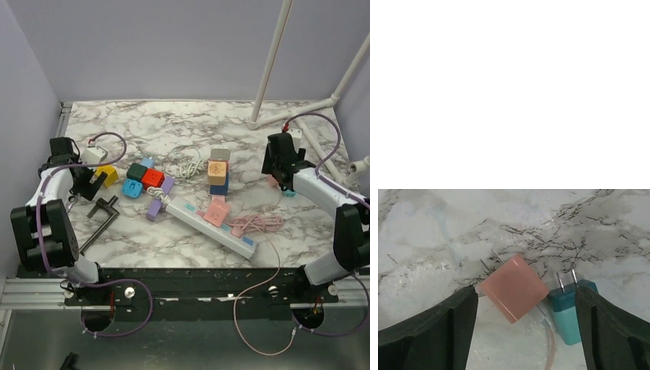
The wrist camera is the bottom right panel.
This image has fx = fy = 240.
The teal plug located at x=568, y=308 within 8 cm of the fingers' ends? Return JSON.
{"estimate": true}
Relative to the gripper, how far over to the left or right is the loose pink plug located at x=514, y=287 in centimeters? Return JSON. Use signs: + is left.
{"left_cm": 1}
